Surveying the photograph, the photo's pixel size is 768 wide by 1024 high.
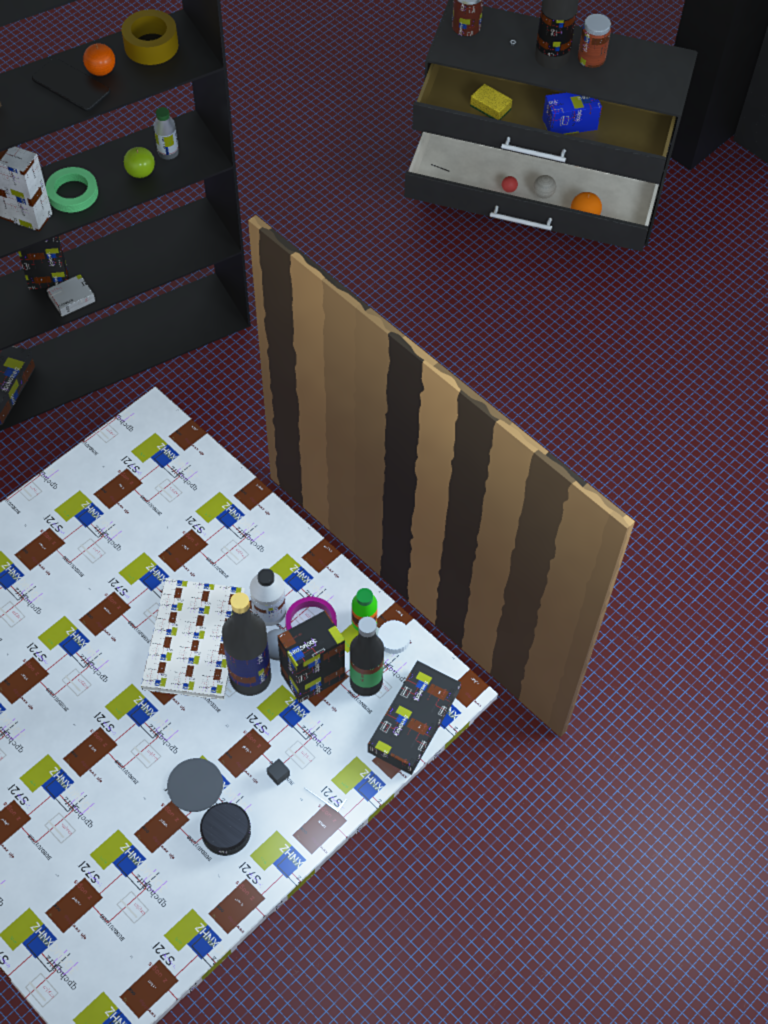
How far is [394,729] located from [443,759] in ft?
2.54

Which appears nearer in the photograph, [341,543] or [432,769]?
[432,769]

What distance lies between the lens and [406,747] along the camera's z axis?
2593 millimetres

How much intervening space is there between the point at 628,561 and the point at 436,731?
1.12 meters

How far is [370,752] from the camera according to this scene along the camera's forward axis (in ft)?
8.61

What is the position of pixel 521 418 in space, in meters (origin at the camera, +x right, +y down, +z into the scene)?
(0.352, -0.239, 3.825)

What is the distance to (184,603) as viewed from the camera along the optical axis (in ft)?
9.03

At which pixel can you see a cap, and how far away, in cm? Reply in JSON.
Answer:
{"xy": [394, 636], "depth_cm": 272.5}

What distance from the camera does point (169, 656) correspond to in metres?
2.70

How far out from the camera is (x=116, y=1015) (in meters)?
2.40

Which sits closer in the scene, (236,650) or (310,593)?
(236,650)

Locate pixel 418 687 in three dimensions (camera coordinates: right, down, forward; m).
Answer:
(0.061, 0.311, 2.651)

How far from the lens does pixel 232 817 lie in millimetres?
2530

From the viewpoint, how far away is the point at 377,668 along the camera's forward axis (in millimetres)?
2596

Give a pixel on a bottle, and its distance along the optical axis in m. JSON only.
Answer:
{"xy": [246, 648], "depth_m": 2.517}

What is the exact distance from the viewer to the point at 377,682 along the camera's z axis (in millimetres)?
2649

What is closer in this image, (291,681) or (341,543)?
(291,681)

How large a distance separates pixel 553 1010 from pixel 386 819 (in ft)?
1.74

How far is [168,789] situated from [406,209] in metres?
2.11
